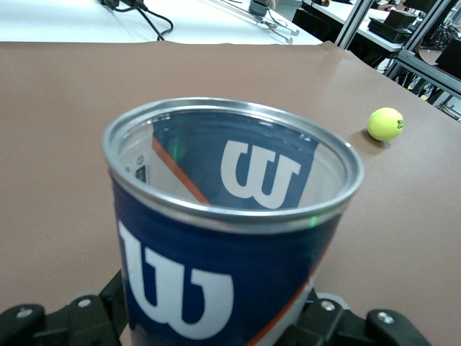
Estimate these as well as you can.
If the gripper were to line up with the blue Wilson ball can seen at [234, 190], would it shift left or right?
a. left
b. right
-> b. right
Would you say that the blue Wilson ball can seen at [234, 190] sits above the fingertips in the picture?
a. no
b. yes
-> b. yes
